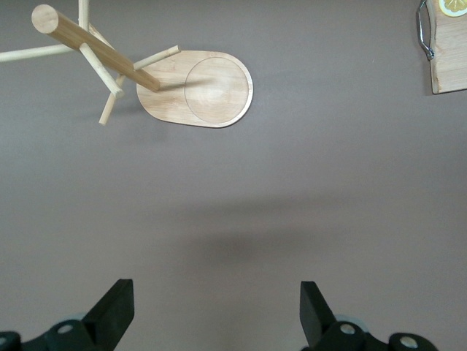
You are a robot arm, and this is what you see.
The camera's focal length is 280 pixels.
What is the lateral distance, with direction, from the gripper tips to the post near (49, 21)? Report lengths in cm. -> 15.3 centimetres to the left.
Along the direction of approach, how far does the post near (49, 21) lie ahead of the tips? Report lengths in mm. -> About 98 millimetres.
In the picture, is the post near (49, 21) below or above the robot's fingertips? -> Above.
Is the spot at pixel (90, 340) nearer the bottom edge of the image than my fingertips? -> Yes.
